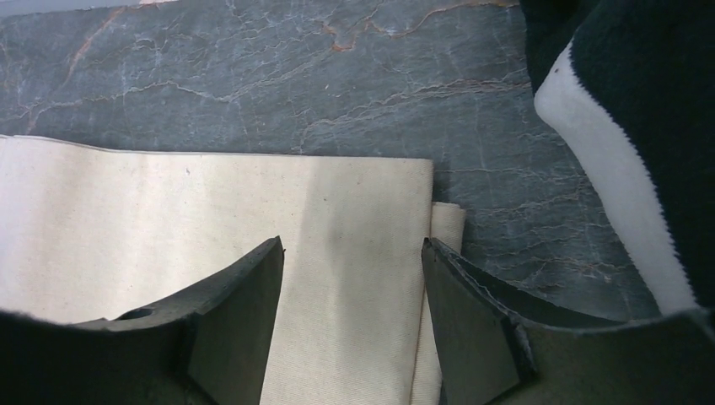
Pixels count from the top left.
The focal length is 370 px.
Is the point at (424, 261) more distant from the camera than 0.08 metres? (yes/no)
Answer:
Yes.
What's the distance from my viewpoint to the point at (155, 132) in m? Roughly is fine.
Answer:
0.25 metres.
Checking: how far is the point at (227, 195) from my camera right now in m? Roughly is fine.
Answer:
0.21 metres.
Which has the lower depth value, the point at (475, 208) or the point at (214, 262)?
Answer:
The point at (475, 208).
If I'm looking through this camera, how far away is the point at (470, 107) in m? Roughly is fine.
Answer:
0.17 metres.
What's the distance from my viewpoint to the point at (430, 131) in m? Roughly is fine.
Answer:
0.17 metres.
